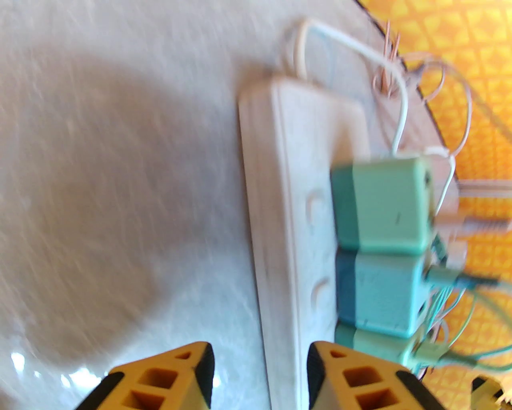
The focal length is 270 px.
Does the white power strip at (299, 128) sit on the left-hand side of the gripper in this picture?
no
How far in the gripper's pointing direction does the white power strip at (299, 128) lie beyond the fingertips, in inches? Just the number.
2.1
